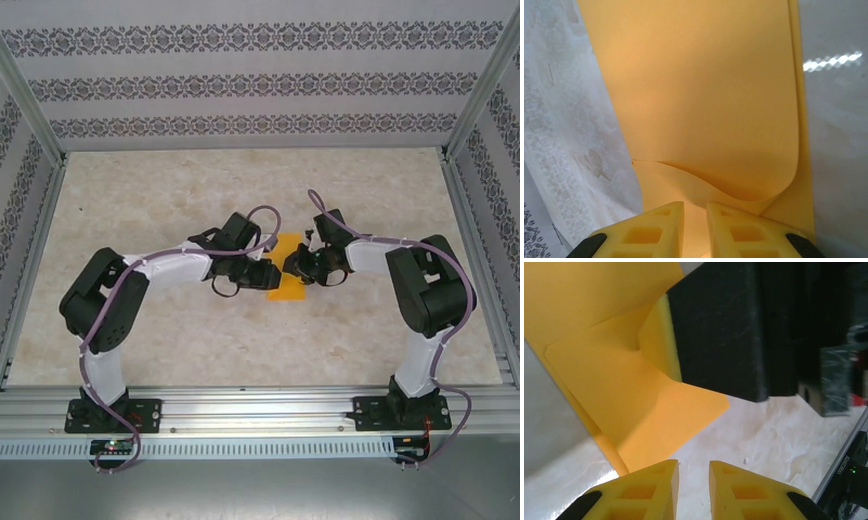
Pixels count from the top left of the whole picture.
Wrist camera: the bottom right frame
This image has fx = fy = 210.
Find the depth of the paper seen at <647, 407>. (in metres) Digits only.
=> 0.13
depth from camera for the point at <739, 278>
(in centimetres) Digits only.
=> 6
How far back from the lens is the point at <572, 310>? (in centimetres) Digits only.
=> 10
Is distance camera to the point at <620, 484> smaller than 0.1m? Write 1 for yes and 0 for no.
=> 1
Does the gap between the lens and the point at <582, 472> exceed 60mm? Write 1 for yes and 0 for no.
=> 1
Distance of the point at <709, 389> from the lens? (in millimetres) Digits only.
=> 79
